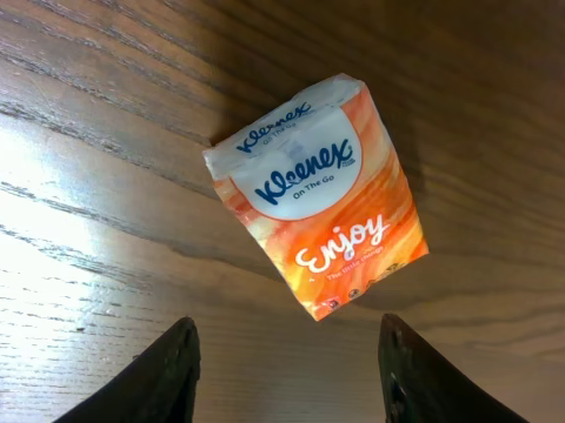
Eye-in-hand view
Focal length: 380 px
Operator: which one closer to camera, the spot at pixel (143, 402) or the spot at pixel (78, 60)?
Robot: spot at pixel (143, 402)
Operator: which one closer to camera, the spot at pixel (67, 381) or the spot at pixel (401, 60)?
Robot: spot at pixel (401, 60)
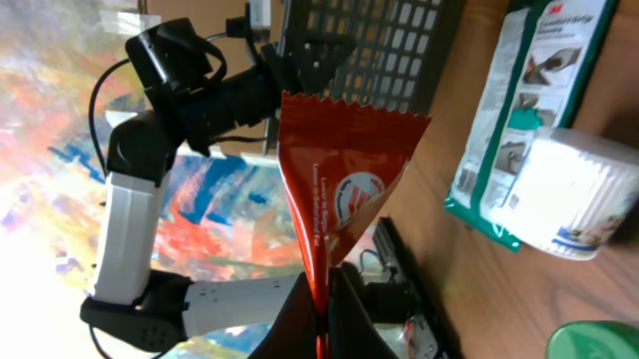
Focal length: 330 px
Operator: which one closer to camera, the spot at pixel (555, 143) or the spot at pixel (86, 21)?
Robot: spot at pixel (555, 143)
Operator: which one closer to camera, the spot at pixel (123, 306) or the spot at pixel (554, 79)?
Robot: spot at pixel (554, 79)
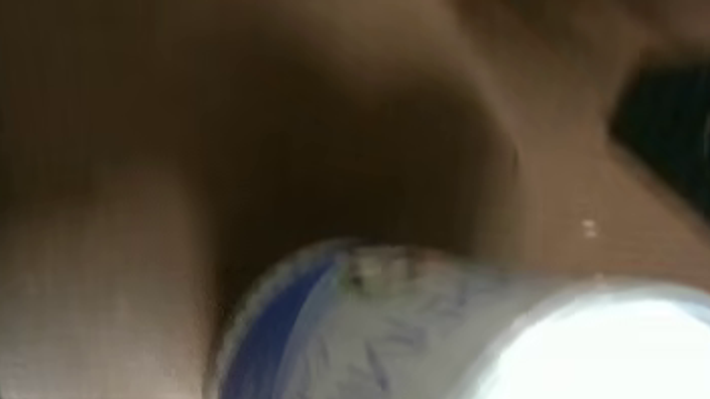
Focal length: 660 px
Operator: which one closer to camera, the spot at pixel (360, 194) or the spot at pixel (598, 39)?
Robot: spot at pixel (360, 194)
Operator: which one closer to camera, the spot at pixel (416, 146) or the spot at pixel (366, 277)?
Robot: spot at pixel (366, 277)
